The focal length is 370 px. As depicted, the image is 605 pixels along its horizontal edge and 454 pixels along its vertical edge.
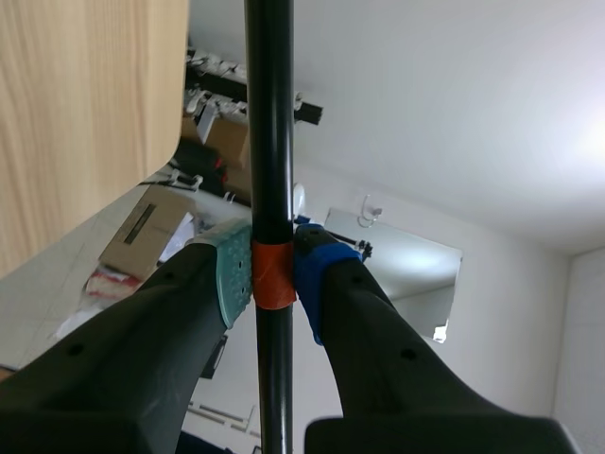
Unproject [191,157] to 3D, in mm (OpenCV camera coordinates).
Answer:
(-594, -342, 1877)

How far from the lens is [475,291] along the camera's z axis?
7.435ft

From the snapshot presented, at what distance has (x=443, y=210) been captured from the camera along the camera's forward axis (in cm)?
236.2

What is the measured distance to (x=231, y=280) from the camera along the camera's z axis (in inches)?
3.85

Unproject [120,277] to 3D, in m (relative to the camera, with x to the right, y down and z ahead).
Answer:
(-0.854, 0.240, 1.670)

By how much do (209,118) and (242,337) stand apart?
125.7cm

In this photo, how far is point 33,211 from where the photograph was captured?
0.905 ft

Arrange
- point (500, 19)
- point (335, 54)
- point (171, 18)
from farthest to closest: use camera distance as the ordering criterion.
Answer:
point (335, 54) > point (500, 19) > point (171, 18)

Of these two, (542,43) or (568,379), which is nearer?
(542,43)

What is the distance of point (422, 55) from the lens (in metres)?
1.312

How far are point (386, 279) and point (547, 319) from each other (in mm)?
997

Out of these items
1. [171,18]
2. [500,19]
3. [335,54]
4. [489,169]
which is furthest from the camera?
[489,169]

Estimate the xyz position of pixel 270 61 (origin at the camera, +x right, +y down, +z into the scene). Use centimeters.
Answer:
(-0.9, -4.0, 8.9)

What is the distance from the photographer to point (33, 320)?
1.362 m

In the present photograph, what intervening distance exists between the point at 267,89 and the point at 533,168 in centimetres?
190.6

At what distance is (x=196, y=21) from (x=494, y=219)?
1.934m

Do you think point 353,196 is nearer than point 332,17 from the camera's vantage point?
No

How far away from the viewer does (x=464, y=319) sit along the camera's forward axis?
2.220m

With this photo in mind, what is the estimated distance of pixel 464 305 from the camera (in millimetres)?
2243

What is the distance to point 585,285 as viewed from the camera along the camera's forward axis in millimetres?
2133

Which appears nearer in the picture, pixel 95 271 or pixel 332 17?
pixel 332 17

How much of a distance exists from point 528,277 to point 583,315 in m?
0.340

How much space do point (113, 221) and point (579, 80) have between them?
6.216 ft
